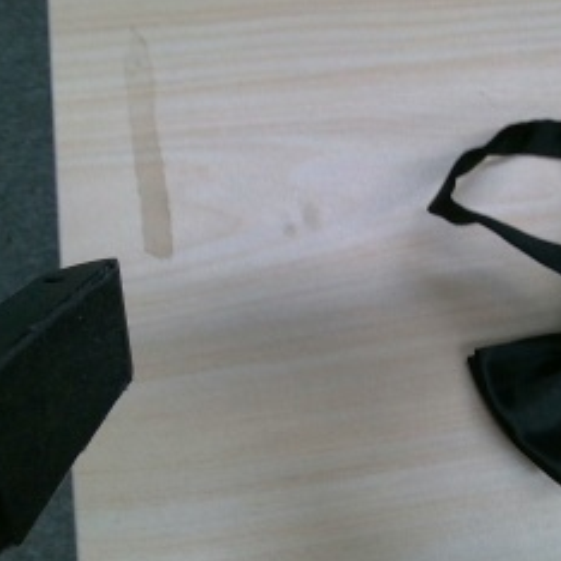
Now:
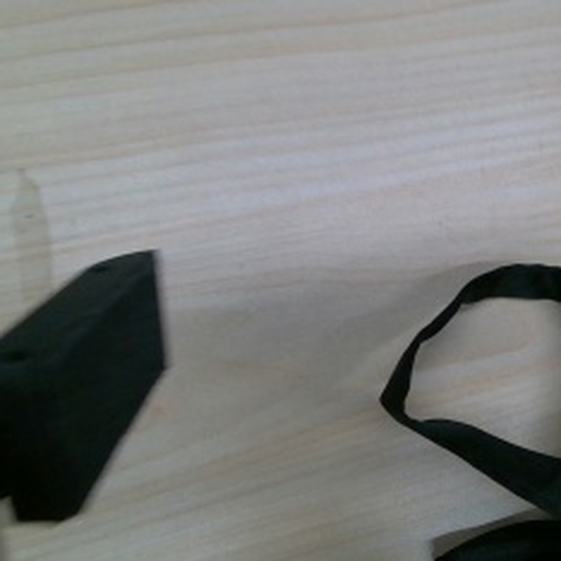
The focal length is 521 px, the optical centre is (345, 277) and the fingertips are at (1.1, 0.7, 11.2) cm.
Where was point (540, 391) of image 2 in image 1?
out of view
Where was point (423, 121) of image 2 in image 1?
[470, 10]
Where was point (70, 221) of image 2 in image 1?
[171, 70]
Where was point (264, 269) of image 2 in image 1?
[330, 117]
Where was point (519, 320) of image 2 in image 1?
[545, 175]
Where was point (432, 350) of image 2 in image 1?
[469, 189]
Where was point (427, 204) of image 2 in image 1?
[472, 77]
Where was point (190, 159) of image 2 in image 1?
[272, 28]
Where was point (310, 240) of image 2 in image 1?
[370, 98]
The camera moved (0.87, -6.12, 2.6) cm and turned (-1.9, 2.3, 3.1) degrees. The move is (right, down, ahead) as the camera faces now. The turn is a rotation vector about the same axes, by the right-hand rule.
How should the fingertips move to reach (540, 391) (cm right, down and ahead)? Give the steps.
Same point in image 1: out of view, so can't triangulate
Estimated depth: about 16.1 cm
Right of the camera = (x - centre x) * depth / focal length = (540 - 345) * 16.1 / 521 = 6.0 cm
Down from the camera = (y - centre y) * depth / focal length = (391 - 277) * 16.1 / 521 = 3.5 cm
Offset = (right, down, depth) - fingertips = (6.0, 3.5, 16.1) - (1.1, 0.7, 11.2) = (4.9, 2.8, 4.9) cm
Would closing now pinch that exact spot? no
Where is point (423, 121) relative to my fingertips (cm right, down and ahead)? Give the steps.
Same point in image 1: (470, 10)
Lens distortion: small
With the camera's turn undone = (470, 10) rotated by (1.9, -2.3, -3.1) degrees = (435, -16)
Parallax in y = -16 - 121 = -137 px
Pixels from centre = -16 - 277 = -293 px
Depth = (focal length * move down - pixels from centre * move ahead) / parallax = (521 * (-6.12) - (-293) * 2.6) / (-137) = (-3188.52 - (-761.8)) / (-137) = -2426.72 / (-137) = 17.7 cm
Right of the camera = (x - centre x) * depth / focal length = (423 - 345) * 17.7 / 521 = 2.6 cm
Down from the camera = (y - centre y) * depth / focal length = (121 - 277) * 17.7 / 521 = -5.3 cm
Offset = (right, down, depth) - fingertips = (2.6, -5.3, 17.7) - (1.1, 0.7, 11.2) = (1.5, -6.0, 6.5) cm
Would closing now pinch that exact spot? no
